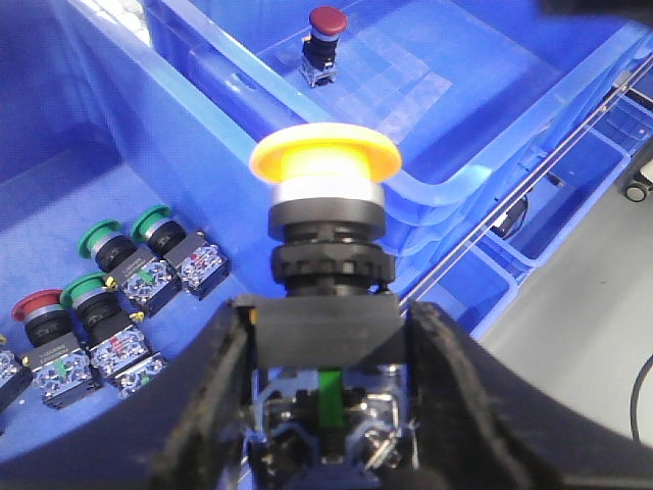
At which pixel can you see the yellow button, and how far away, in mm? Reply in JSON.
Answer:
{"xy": [323, 162], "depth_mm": 112}

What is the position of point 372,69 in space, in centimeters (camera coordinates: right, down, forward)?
(5.3, -17.8, 58.8)

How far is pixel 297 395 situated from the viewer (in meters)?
0.10

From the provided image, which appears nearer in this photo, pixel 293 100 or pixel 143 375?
pixel 293 100

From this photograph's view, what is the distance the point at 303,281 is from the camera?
0.356ft

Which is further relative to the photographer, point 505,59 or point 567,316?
point 567,316

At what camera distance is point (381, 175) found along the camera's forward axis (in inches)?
5.10

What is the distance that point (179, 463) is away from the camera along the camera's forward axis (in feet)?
0.20

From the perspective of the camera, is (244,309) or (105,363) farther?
(105,363)

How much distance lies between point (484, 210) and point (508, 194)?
3.9 centimetres

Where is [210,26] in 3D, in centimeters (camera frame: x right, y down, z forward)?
(-8.0, -13.4, 34.4)

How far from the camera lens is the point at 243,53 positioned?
33.3cm

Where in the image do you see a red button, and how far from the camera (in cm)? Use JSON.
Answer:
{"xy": [323, 32], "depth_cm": 50.1}

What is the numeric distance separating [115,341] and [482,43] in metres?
0.54

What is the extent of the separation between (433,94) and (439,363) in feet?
1.73

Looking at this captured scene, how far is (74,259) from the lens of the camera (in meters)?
0.41

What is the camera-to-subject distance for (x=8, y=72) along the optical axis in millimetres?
373

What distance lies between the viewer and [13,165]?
16.99 inches

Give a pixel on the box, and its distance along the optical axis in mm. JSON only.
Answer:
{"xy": [479, 124], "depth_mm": 557}
